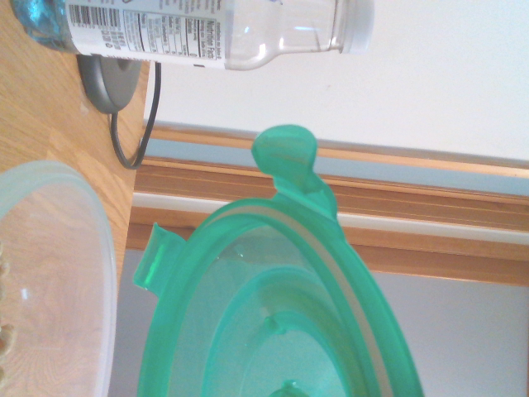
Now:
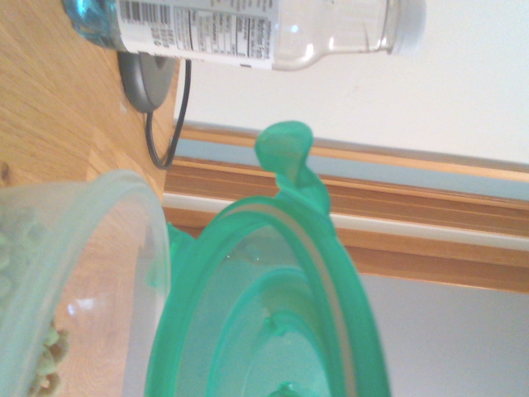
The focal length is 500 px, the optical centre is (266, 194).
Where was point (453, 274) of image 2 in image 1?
[435, 267]
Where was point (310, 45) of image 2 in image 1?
[263, 45]
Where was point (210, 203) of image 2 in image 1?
[194, 203]
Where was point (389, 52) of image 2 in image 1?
[340, 51]
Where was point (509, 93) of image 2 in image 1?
[479, 88]
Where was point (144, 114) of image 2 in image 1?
[108, 115]
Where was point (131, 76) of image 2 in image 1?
[91, 78]
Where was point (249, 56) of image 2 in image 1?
[200, 56]
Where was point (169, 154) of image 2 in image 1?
[138, 154]
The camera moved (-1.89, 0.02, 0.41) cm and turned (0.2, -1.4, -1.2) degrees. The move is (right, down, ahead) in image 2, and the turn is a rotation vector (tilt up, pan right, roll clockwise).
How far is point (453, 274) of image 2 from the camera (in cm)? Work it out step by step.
Match in image 1: (435, 267)
Lens distortion: small
Without the rotation = (435, 267) rotated by (-0.2, 1.4, 1.2) degrees = (447, 273)
Disparity in x = 447 − 453 = -6 px, too small to triangulate
Depth by eye ≈ 179.2 cm
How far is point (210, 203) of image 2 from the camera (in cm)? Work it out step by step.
Match in image 1: (194, 203)
Lens distortion: small
Without the rotation = (194, 203) rotated by (-0.2, 1.4, 1.2) degrees = (206, 203)
Disparity in x = 206 − 210 = -4 px, too small to triangulate
Depth by eye ≈ 170.7 cm
